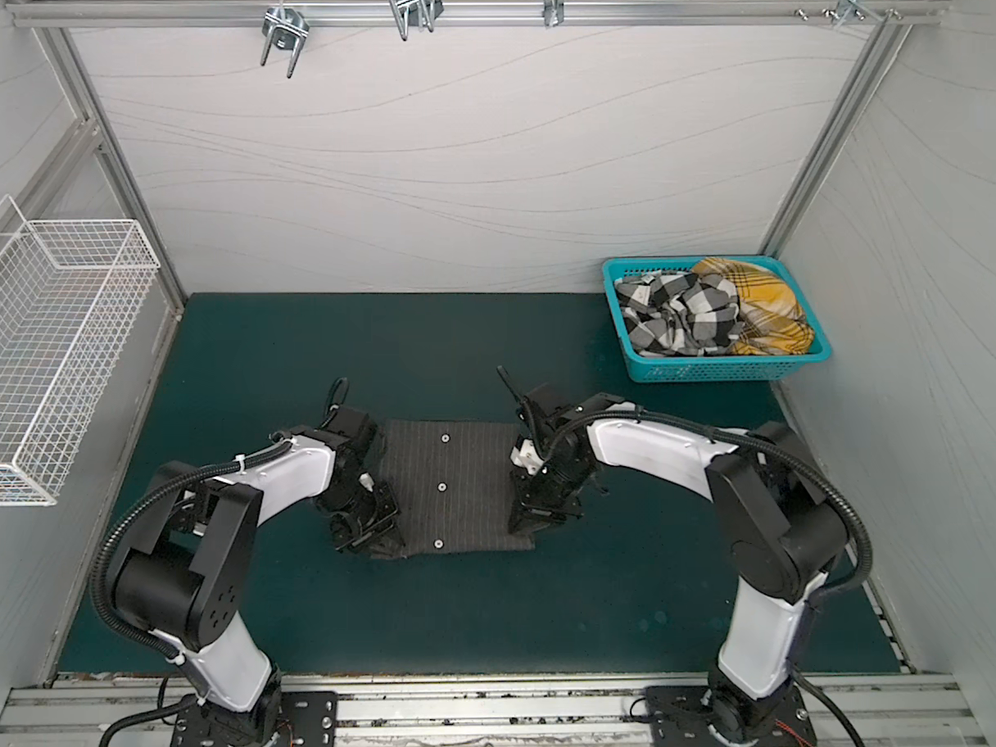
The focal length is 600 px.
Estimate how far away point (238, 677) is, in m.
0.608
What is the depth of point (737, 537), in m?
0.524
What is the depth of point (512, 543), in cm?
87.6
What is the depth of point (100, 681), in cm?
78.9
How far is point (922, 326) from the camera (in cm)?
83.4
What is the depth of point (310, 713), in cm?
75.4
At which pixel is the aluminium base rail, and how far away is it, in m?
(34, 724), 0.763 m
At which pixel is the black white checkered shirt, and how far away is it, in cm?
(667, 311), 112.0 cm
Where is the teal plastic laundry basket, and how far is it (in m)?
(754, 368), 1.059 m
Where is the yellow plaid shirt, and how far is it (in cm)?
(773, 323), 105.5 cm
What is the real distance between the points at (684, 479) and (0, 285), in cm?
81.2
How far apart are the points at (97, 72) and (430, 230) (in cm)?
59.1
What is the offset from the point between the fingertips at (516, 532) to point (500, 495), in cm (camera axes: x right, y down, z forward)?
-2.2, -5.1, 2.4
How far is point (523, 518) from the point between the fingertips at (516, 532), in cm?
9.3
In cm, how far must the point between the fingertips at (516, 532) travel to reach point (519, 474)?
11.0
